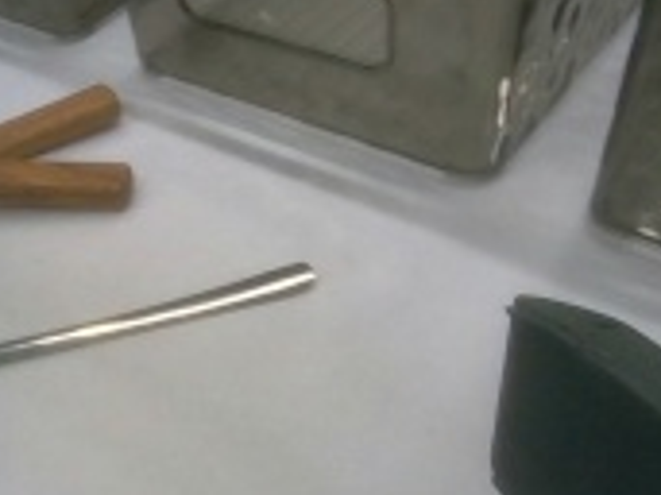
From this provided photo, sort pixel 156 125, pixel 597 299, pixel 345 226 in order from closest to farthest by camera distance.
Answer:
pixel 597 299
pixel 345 226
pixel 156 125

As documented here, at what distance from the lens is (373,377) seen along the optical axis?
22.4 centimetres

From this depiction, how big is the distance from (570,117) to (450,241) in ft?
0.233

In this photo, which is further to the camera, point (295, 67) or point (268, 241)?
point (295, 67)

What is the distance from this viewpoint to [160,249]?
0.260 m

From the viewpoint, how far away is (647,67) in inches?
8.72

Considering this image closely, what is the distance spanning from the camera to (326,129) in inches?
11.63

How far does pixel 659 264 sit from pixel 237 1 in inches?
5.86

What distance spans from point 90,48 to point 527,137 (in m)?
0.180

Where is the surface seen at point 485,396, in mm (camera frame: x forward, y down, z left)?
(220, 37, -37)

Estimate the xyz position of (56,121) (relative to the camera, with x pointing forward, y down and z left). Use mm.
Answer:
(293, -46, 99)

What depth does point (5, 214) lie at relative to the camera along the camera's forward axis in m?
0.273

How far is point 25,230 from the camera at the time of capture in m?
0.268

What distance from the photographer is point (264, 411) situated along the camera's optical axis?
21.6 centimetres

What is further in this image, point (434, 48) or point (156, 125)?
point (156, 125)

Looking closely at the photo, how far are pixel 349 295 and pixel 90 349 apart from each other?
75mm

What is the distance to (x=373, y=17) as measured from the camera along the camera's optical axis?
0.254 metres
